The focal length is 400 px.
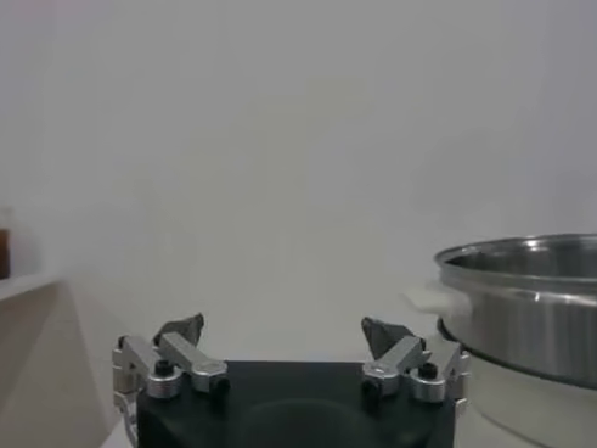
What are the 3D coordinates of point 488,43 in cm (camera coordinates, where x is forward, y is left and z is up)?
(70.5, -32.3, 30.9)

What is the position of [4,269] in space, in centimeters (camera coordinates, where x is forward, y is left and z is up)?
(65.8, 51.5, -8.0)

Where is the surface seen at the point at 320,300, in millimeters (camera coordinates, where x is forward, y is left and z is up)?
(727, -38, -137)

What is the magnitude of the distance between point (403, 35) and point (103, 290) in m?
0.70

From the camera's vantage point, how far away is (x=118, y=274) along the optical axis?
0.72 m

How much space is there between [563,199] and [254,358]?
605mm

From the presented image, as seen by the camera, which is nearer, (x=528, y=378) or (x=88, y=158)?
(x=528, y=378)

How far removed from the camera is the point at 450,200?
721 millimetres

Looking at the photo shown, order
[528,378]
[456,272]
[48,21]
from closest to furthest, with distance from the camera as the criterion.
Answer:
[528,378] < [456,272] < [48,21]

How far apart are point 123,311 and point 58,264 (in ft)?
0.49

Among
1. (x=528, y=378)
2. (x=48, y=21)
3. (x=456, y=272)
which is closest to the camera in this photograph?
(x=528, y=378)

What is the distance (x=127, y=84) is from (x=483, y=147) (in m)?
0.64

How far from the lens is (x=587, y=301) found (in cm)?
28.3

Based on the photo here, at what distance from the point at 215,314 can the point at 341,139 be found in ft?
1.27

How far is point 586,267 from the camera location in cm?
48.1

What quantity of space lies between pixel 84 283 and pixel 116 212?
14.7 cm

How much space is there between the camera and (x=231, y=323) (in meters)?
0.73

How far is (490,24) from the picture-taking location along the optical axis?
70.4 cm

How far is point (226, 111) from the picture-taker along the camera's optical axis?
0.70m

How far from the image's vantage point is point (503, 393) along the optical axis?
0.33m

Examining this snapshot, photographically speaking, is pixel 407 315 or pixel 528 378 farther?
pixel 407 315

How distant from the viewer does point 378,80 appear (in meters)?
0.70
